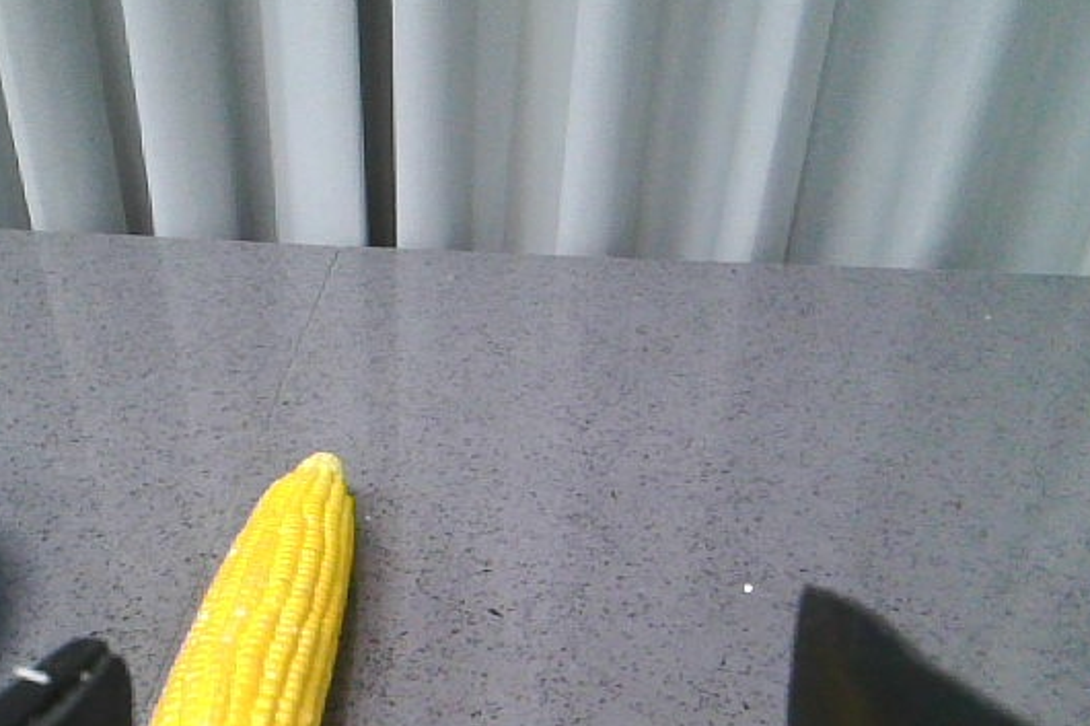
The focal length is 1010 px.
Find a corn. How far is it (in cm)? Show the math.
Position in the image: (264, 638)
Edges: (198, 611), (336, 670)
Size in the image = √((336 - 198)² + (670 - 611)²) = 150 px
True size ≈ 5.1 cm
Distance = focal length × true size / size in the image = 1010 × 5.1 / 150 = 34.3 cm
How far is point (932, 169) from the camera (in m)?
0.660
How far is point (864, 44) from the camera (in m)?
0.635
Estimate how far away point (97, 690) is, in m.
0.104
